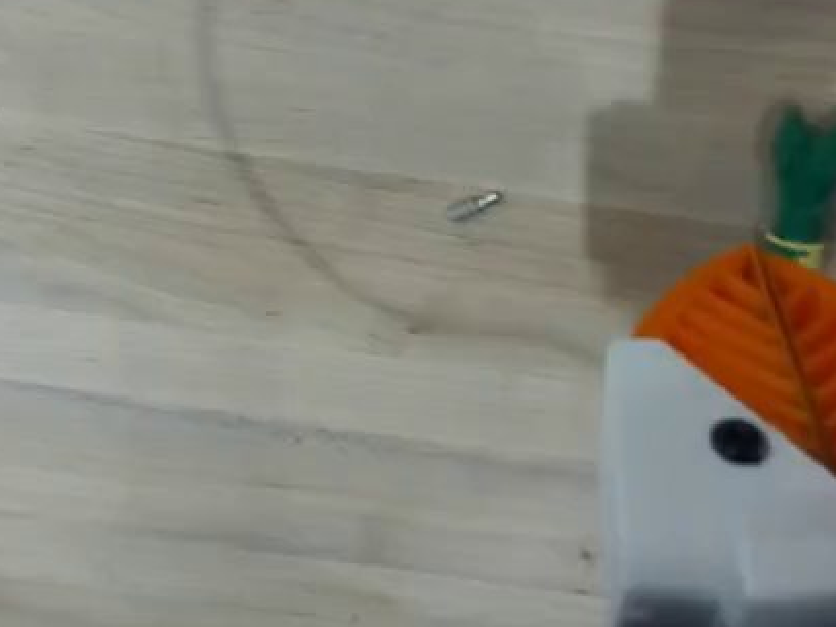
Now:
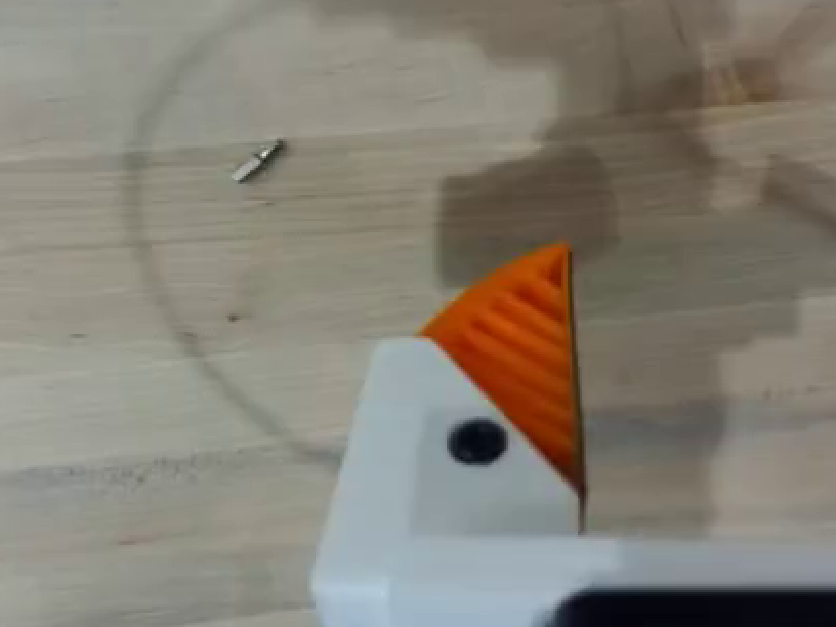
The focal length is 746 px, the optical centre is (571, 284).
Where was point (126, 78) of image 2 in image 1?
[371, 106]
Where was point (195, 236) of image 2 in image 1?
[398, 255]
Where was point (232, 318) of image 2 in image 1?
[412, 331]
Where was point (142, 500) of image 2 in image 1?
[295, 456]
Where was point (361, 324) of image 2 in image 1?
[525, 361]
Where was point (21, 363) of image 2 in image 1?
[219, 325]
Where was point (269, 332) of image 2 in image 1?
[441, 349]
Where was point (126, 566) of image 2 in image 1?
[268, 503]
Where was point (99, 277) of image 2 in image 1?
[304, 270]
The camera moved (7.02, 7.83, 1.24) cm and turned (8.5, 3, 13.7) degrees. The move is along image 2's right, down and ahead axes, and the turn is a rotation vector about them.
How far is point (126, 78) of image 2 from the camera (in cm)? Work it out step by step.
In image 1: (371, 106)
Lens distortion: small
Without the rotation = (371, 106) rotated by (-8.5, -3, -13.7) degrees = (310, 273)
Parallax in y = 273 - 78 = 195 px
Pixels from centre = 273 - 284 = -11 px
Depth = (focal length · move down - pixels from centre · move ahead) / parallax = (746 · 7.83 - (-11) · 1.24) / 195 = (5841.18 - (-13.64)) / 195 = 5854.82 / 195 = 30.0 cm
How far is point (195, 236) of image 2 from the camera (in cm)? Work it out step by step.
In image 1: (398, 255)
Lens distortion: small
Without the rotation = (398, 255) rotated by (-8.5, -3, -13.7) degrees = (366, 413)
Parallax in y = 413 - 236 = 177 px
Pixels from centre = 413 - 284 = 129 px
Depth = (focal length · move down - pixels from centre · move ahead) / parallax = (746 · 7.83 - 129 · 1.24) / 177 = (5841.18 - 159.96) / 177 = 5681.22 / 177 = 32.1 cm
